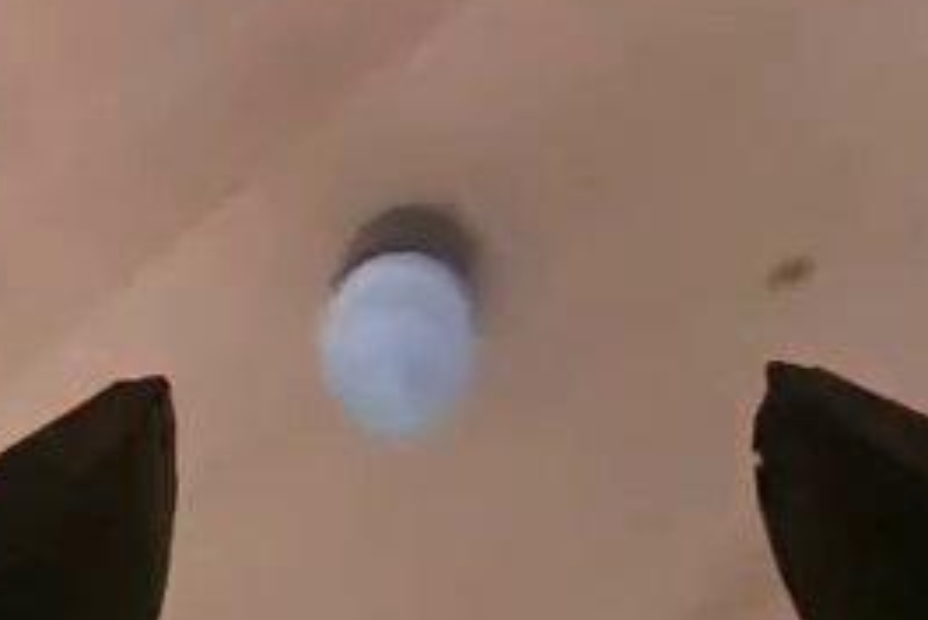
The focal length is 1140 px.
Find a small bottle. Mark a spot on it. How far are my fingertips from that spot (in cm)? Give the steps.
Where the fingertips would meet: at (457, 399), depth ≈ 11.0 cm
Small bottle: at (400, 310), depth ≈ 13.8 cm
Forward = object depth − fingertip depth = 13.8 − 11.0 = 2.8 cm
Right of the fingertips ≈ -0.4 cm
Down from the fingertips ≈ -0.6 cm
Total distance = √(forward² + right² + down²) = √(2.8² + (-0.4)² + (-0.6)²) = 2.9 cm
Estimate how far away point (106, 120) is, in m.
0.156
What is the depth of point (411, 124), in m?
0.151
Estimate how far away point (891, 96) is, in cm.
14.3
